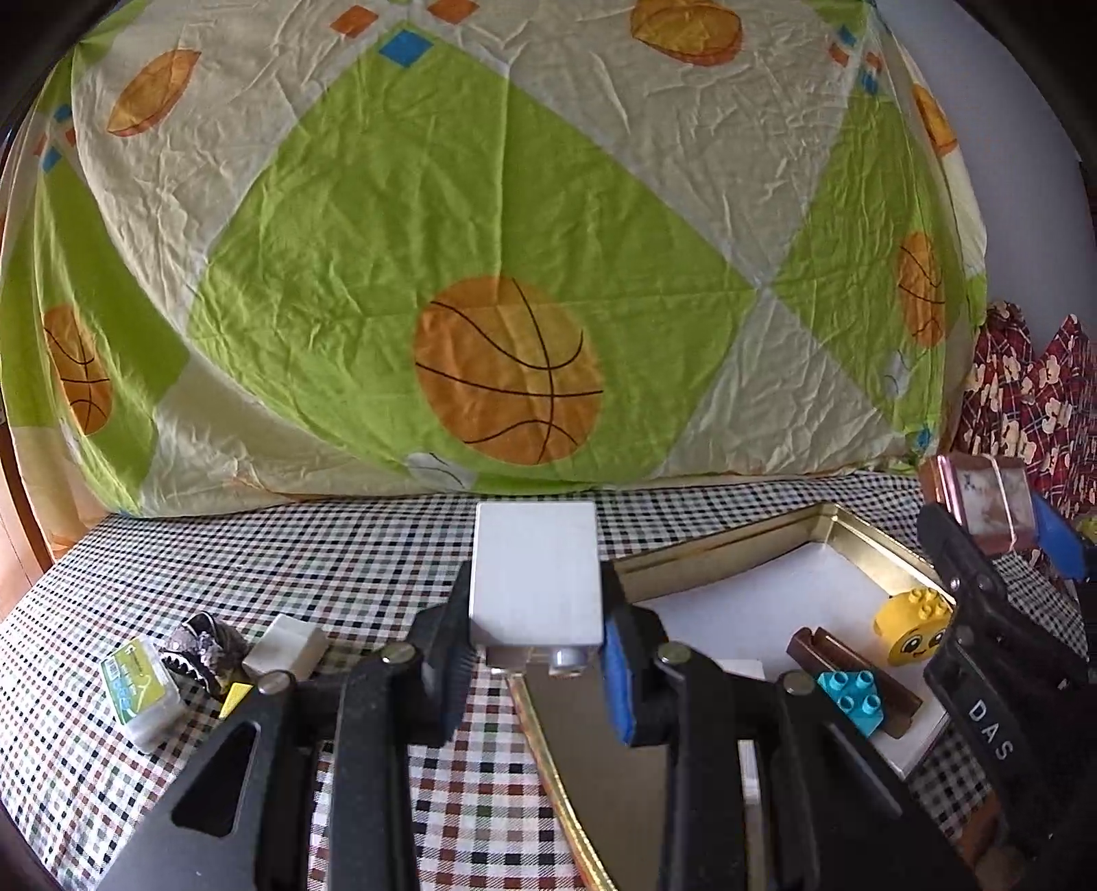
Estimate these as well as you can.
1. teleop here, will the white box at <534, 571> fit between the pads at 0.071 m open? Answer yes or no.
yes
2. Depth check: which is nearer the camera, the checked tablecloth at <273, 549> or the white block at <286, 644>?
The white block, by the look of it.
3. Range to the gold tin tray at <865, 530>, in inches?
10.1 in from the camera.
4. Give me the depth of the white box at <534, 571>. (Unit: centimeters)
It's roughly 10.0 cm from the lens.
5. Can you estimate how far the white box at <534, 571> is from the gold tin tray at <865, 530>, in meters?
~0.309 m
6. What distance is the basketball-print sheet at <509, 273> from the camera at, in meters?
0.304 m from the camera.
